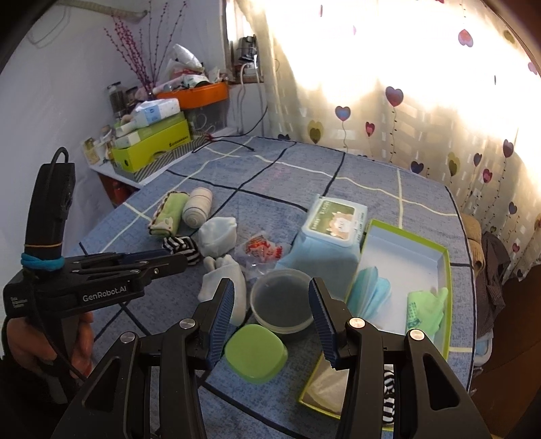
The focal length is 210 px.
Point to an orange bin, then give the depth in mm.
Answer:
(200, 96), 606 mm

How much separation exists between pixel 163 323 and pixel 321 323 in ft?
0.768

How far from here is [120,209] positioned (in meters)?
0.420

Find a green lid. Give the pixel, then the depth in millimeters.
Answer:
[255,353], 158 millimeters

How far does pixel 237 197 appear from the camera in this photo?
41.6 cm

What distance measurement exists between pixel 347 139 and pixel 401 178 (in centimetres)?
20.4

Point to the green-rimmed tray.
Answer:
(424, 245)

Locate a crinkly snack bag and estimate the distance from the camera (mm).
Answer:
(262, 252), 280 mm

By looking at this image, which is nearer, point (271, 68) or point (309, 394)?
point (309, 394)

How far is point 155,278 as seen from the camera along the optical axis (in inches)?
6.19

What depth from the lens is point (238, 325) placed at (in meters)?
0.217

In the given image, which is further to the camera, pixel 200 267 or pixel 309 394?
pixel 200 267

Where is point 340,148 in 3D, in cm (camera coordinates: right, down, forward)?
(21.7, -25.1, 58.0)

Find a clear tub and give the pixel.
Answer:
(282, 301)

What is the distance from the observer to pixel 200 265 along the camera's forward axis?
0.977 ft

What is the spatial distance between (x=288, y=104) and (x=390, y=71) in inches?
13.97

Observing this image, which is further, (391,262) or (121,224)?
(121,224)

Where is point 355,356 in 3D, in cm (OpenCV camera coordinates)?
(3.2, 4.7, 6.3)

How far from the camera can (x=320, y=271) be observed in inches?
9.01

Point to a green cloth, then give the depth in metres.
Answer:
(426,309), 0.199 metres

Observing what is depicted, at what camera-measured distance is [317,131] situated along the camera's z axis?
59.0 centimetres

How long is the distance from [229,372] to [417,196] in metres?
0.519

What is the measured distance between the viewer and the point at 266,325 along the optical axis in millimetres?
180
